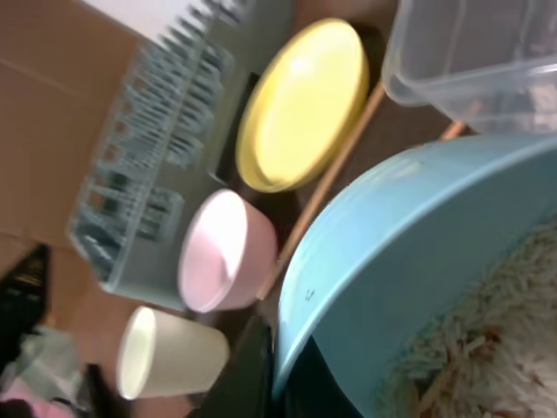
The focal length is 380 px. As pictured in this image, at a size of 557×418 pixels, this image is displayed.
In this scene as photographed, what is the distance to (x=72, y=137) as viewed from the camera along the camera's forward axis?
36.75 inches

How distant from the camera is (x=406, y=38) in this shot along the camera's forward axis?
0.538ft

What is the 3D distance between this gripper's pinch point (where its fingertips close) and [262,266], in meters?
0.242

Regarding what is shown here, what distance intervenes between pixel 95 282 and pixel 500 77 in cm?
93.8

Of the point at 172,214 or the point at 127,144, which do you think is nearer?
the point at 172,214

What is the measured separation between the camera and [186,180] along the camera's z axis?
17.66 inches

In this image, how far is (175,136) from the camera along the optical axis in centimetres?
44.2

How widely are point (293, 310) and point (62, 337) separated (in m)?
1.084

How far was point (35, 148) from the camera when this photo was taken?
2.930ft

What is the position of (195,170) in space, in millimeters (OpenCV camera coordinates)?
(-101, -47, 455)

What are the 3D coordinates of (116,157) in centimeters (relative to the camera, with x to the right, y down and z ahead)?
(-36.5, -11.6, 83.9)

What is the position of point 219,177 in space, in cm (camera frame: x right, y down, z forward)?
(-7.4, -4.0, 47.2)

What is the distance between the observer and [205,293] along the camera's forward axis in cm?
38.6

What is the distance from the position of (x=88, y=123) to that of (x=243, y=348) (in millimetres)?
1028

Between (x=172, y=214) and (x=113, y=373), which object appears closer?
(x=172, y=214)

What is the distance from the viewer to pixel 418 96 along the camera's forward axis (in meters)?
0.153

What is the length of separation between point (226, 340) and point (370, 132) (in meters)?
0.242

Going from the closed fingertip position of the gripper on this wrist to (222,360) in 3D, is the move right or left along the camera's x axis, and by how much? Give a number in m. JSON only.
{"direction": "left", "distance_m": 0.053}

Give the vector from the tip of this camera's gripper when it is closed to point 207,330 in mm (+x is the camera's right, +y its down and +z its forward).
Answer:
(-68, 85, 275)

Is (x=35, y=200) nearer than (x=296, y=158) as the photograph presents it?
No

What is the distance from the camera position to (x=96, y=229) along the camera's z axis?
0.780m

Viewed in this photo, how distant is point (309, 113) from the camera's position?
1.277 ft

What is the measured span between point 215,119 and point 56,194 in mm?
674

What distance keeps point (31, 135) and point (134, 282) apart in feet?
2.230

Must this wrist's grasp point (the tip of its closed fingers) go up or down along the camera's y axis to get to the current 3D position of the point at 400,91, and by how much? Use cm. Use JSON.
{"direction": "up", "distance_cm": 8.4}

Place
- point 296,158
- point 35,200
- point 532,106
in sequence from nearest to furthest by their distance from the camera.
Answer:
point 532,106
point 296,158
point 35,200

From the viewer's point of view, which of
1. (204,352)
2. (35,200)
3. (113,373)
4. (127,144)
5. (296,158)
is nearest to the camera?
(204,352)
